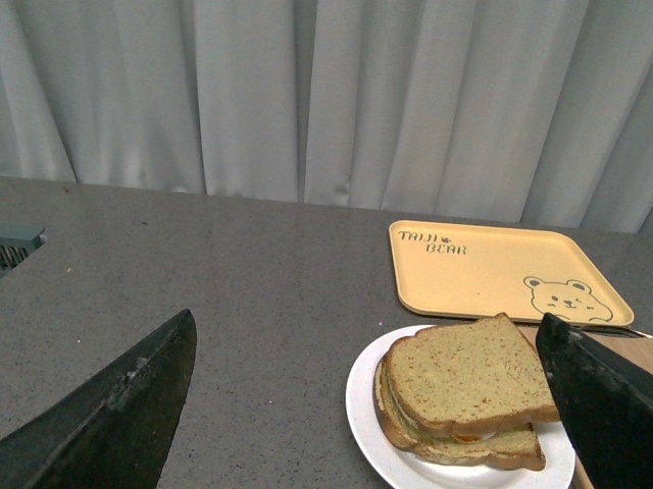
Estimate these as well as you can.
[request] Where does the plate @ (400,468) lie vertically with respect to the gripper's line of approach, according to the wrist camera (inches)?
[reply] down: 9.7 inches
[request] The plate @ (400,468), left or right of the fingertips, and how much (inches)?
[reply] right: 2.0 inches
[request] What's the depth of the plate @ (400,468) in this frame (inches)?
[reply] 12.8 inches
